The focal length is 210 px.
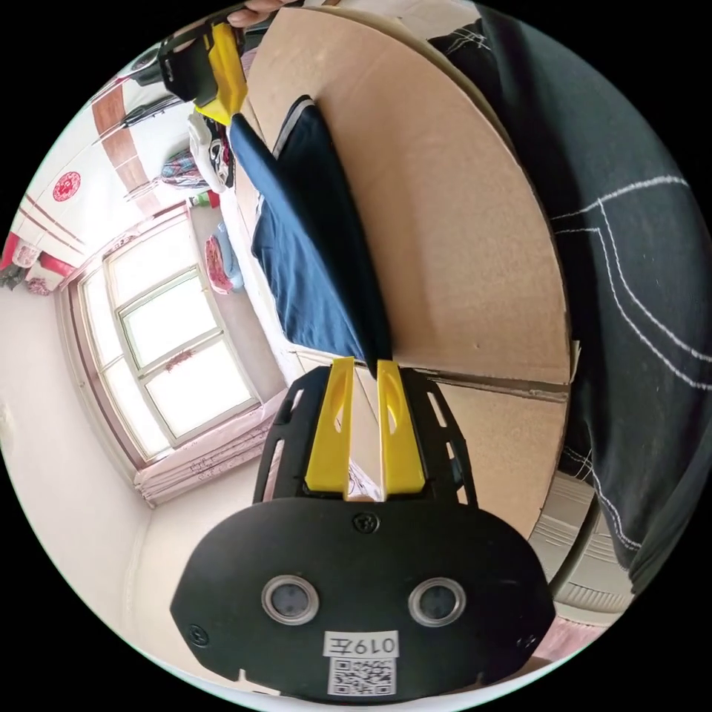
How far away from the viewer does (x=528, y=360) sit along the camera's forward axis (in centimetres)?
13.1

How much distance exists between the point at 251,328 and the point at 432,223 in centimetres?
293.9

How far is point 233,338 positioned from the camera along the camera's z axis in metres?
2.560

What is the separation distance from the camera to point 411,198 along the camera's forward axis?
0.464 feet

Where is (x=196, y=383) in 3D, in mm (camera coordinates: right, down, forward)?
(-2423, 321, 2564)

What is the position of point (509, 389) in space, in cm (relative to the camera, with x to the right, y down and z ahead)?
(12.9, 2.4, 15.1)

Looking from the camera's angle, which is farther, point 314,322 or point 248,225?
point 248,225

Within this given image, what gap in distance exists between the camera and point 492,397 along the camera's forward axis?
0.550ft

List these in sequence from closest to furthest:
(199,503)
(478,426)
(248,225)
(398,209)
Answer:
(398,209) → (478,426) → (248,225) → (199,503)

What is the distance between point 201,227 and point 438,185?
3633 mm

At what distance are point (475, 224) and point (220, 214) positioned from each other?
3616 mm

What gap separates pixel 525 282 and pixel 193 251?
140.46 inches

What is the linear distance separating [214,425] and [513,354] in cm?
361.6

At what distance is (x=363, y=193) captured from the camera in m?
0.176

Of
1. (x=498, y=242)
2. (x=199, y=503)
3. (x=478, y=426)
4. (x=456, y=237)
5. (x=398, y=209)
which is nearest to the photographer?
(x=498, y=242)

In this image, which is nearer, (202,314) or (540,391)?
(540,391)

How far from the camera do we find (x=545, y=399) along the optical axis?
12.2 centimetres

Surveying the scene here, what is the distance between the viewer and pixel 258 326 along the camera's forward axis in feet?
8.676

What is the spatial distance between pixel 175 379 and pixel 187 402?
39.5cm

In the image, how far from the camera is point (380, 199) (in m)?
0.165

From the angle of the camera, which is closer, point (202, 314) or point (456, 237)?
point (456, 237)

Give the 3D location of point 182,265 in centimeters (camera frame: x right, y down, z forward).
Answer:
(-252.8, -137.3, 214.8)

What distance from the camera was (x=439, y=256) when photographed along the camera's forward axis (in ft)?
0.504
